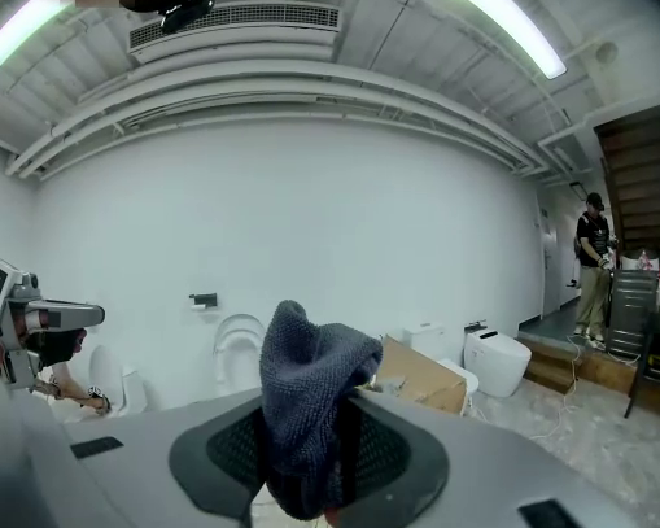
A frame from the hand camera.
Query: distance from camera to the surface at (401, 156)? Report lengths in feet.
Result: 5.4
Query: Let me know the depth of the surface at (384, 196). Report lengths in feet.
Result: 5.1
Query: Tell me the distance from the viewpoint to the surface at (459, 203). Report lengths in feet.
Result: 5.8
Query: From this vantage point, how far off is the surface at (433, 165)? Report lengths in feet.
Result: 5.6
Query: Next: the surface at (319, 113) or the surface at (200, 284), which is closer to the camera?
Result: surface at (200, 284)
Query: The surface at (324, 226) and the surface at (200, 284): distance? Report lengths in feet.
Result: 3.2
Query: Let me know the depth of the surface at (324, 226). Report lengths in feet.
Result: 4.6
